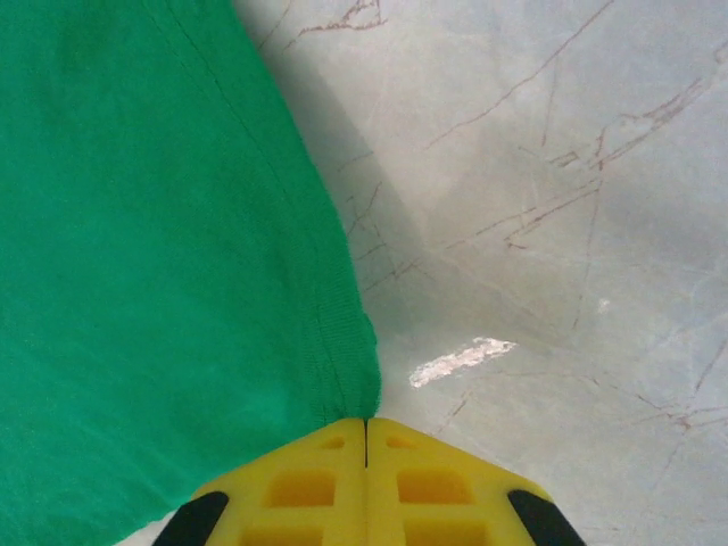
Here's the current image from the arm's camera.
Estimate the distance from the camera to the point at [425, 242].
0.095 m
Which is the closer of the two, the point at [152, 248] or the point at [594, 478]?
the point at [594, 478]
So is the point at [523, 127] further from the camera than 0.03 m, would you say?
yes
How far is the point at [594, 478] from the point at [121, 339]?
0.148 m
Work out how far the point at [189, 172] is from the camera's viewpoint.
0.110 m
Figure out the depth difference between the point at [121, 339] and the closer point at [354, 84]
0.067 m
